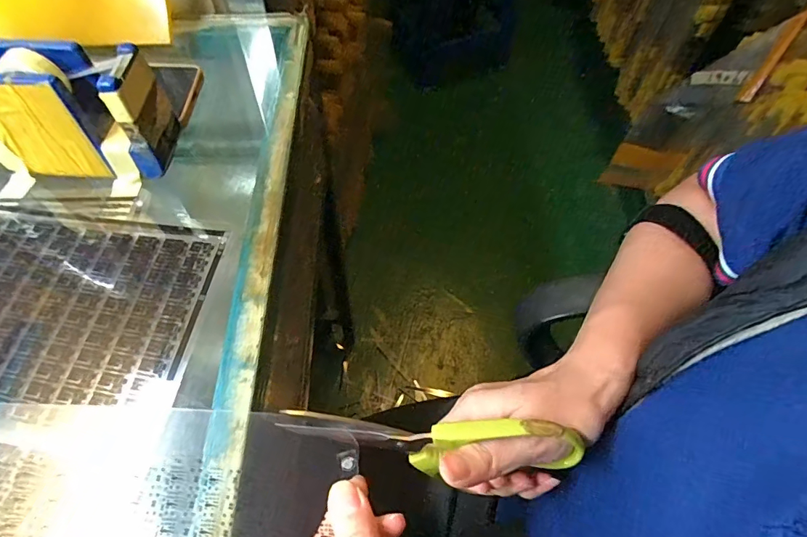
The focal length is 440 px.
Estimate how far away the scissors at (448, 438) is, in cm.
24.4
